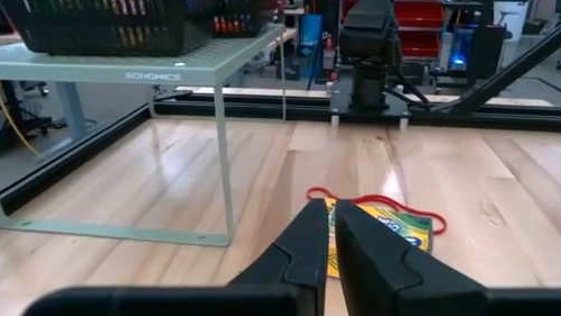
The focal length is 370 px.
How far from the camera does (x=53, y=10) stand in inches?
10.98

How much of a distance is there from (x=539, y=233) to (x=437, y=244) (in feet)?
0.328

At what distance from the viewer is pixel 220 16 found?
377 mm

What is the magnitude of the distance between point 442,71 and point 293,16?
154.4 cm

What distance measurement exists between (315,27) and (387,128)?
3018mm

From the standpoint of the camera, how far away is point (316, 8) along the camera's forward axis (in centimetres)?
344.9

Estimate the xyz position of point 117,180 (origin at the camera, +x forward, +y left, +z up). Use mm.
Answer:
(428, 187, -26)

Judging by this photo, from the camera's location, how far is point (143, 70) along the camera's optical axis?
0.851 ft

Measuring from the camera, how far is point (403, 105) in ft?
1.918

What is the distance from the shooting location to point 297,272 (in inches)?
2.51

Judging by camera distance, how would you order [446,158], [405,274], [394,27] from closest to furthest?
1. [405,274]
2. [446,158]
3. [394,27]

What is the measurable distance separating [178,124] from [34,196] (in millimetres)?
239

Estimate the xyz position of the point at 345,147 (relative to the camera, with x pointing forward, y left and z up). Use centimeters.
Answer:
(49.8, -9.0, 1.4)

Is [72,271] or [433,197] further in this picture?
[433,197]

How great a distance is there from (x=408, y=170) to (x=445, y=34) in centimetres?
358.2

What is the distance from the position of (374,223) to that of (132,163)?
0.436 m

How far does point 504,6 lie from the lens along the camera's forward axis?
3353 mm

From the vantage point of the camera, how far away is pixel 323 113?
588 millimetres

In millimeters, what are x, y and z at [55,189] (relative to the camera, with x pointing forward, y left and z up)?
(412, 248, -35)

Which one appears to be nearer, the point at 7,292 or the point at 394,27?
the point at 7,292

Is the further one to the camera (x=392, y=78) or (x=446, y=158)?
(x=392, y=78)

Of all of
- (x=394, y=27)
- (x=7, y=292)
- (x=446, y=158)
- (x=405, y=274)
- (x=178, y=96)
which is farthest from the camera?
(x=178, y=96)

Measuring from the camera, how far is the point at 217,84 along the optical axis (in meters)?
0.256
